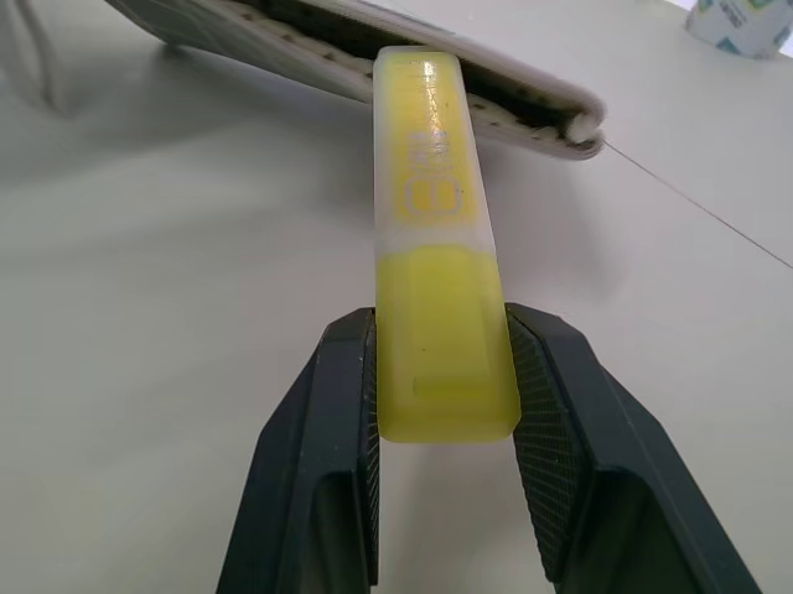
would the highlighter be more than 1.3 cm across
yep

